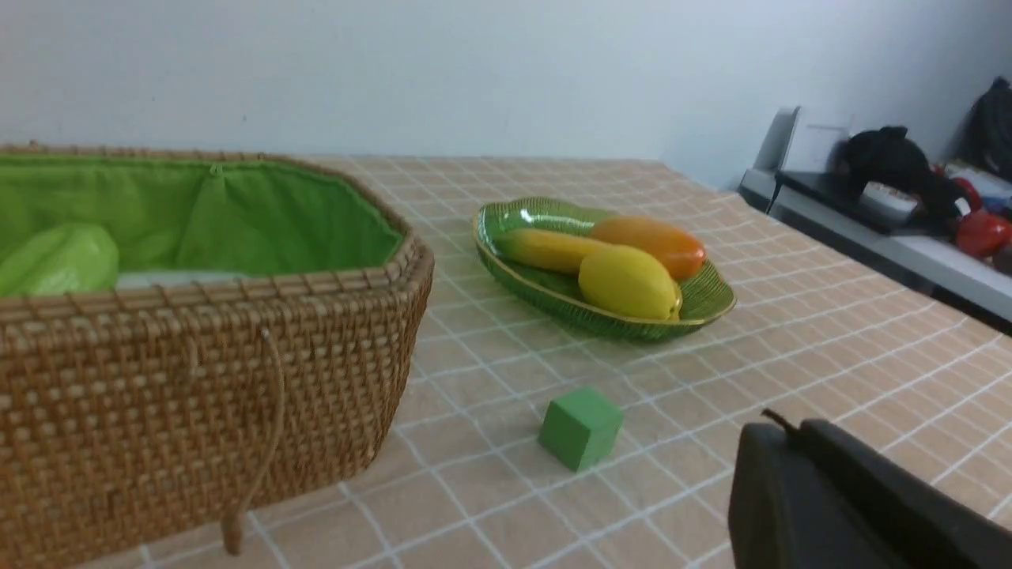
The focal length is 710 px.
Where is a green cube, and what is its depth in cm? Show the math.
Location: (580, 427)
Endpoints: (556, 458), (603, 396)
Apparent size = √((603 - 556)² + (458 - 396)²) = 78 px
Real size ≈ 5.1 cm
Depth = focal length × real size / apparent size = 710 × 5.1 / 78 = 46.4 cm
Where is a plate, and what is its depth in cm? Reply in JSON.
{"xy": [695, 305], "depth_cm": 65.9}
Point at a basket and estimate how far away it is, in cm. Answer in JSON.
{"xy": [198, 380], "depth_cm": 29.2}
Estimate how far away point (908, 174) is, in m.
1.41
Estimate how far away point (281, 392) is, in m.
0.31
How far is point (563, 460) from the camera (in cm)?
46.1
